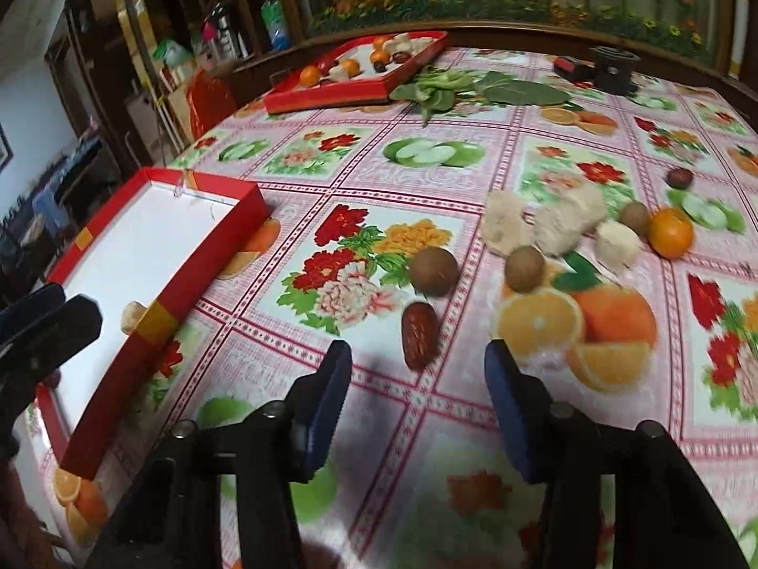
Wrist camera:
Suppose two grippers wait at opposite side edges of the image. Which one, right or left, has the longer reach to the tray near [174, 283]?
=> right
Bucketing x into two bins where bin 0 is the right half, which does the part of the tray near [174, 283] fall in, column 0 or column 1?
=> column 1
